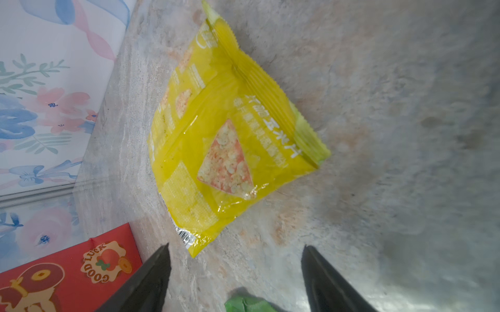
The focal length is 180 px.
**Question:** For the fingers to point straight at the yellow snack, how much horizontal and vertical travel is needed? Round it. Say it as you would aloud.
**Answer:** Left: zero inches, then up: two inches.

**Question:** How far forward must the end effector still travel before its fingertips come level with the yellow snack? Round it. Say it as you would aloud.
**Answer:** One inch.

